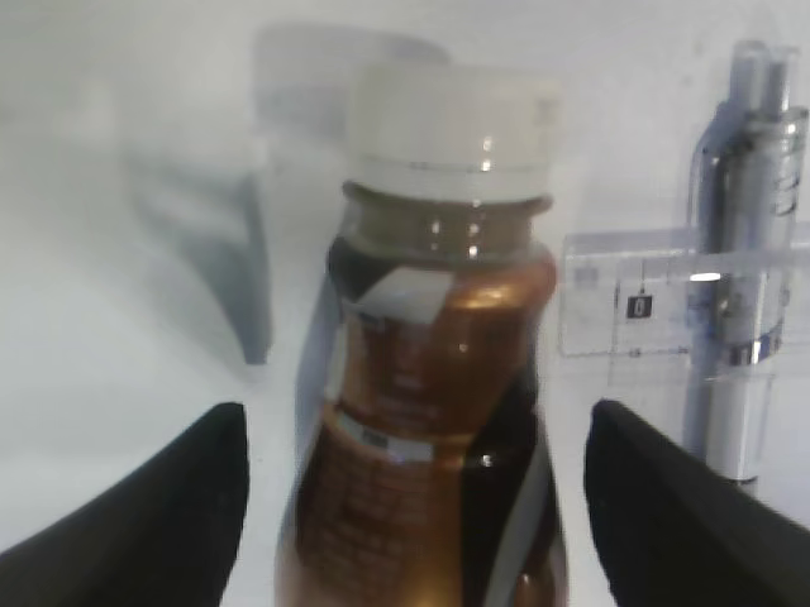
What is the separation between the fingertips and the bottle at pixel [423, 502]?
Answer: 2.4 cm
